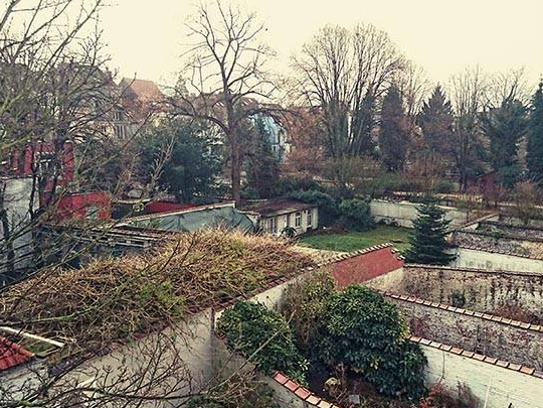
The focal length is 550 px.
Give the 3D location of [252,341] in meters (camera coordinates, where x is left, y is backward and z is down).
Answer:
(0.31, -9.15, 2.32)

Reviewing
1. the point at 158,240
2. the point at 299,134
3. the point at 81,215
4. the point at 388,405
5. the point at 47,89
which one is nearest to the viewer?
the point at 47,89

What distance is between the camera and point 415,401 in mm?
9228

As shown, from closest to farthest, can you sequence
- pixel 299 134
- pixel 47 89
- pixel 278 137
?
pixel 47 89 → pixel 299 134 → pixel 278 137

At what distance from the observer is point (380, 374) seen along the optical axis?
9613mm

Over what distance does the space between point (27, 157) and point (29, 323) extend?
48.1 feet

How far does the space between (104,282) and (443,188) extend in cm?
2574

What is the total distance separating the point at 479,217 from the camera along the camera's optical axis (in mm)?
25485

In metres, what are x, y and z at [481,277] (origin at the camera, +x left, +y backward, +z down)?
(-5.35, -13.88, 1.88)

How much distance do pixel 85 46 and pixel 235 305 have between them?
5.40 meters

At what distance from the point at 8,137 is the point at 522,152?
3895cm

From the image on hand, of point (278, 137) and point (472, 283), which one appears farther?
point (278, 137)

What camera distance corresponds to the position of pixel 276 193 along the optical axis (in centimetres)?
3062

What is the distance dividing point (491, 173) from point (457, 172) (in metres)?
2.99

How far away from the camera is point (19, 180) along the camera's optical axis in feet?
55.0

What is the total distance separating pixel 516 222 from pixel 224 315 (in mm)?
19077

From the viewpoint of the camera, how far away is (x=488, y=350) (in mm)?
10322

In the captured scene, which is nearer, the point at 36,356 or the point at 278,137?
the point at 36,356

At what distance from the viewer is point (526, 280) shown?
13.3m

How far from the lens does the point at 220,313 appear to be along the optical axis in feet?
32.0

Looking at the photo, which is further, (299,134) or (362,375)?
(299,134)

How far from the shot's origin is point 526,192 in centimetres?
2425

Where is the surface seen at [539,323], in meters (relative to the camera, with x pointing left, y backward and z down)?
(-6.29, -12.73, 2.81)
